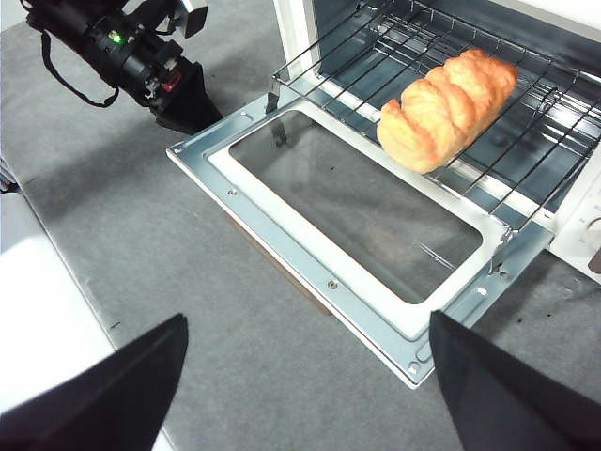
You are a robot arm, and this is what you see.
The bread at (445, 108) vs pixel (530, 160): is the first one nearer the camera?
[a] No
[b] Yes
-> b
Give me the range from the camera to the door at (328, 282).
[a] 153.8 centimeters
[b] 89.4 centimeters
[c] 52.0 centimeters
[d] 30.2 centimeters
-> d
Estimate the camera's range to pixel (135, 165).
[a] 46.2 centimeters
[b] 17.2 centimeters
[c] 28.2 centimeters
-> a
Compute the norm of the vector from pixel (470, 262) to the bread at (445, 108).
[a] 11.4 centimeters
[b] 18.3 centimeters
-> a
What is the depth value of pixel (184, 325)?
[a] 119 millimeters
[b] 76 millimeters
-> a
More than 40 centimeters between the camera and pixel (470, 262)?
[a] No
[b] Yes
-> a
